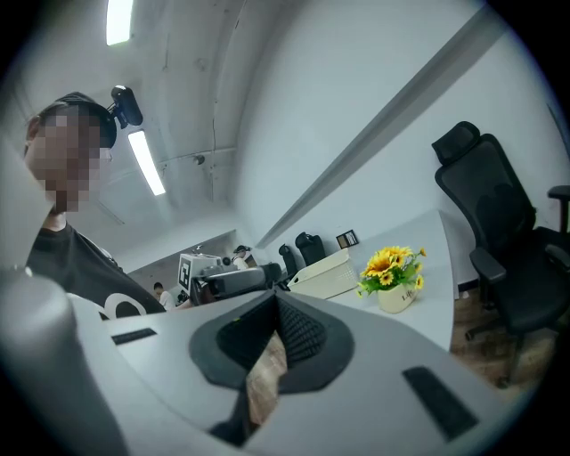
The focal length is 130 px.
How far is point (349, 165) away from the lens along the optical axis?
989mm

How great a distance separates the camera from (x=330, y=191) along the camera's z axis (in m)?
1.23

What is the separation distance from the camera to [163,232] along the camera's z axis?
7.907 feet

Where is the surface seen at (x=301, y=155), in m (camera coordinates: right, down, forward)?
(0.193, -0.676, 1.172)

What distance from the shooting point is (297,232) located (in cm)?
186.7

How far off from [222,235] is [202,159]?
5.932 ft

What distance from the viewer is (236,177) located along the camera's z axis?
8.085 ft

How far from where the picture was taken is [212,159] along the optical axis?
1946mm

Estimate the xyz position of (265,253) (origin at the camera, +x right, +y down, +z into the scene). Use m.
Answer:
(-0.344, 0.595, 3.045)

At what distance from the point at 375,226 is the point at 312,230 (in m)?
0.75

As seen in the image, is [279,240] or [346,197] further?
[279,240]

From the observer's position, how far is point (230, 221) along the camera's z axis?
10.465 feet

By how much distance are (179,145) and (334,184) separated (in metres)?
2.24

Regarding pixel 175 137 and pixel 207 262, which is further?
pixel 175 137

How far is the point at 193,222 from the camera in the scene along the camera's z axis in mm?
2790

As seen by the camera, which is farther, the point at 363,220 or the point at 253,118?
the point at 253,118

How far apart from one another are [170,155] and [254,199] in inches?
60.32

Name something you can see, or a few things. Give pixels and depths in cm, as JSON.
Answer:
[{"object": "flowers", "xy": [392, 261], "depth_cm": 29.4}]
